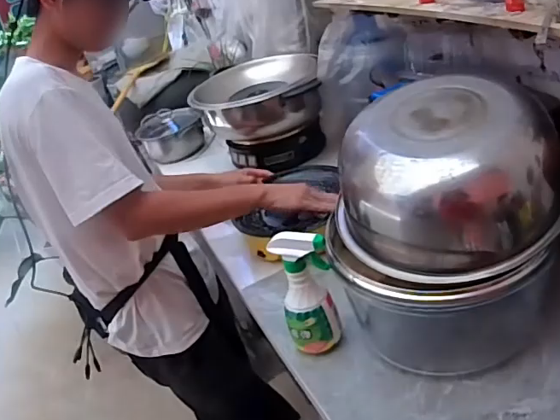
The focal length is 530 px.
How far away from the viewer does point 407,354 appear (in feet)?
2.372

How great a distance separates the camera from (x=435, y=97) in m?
0.668

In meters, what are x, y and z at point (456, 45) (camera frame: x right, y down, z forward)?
(0.327, -0.305, 0.900)

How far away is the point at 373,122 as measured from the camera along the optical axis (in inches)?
27.24

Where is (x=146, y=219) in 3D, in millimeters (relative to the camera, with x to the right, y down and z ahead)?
(-229, 16, 880)

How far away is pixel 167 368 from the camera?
3.519ft

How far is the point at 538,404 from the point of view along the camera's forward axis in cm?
59.4

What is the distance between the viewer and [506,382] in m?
0.643

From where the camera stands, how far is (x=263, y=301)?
2.982 ft

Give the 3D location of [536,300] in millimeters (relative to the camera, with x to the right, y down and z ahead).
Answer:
(394, 136, 727)

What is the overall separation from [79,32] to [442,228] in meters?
0.720

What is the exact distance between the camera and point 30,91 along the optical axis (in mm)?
779

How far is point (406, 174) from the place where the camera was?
1.928ft
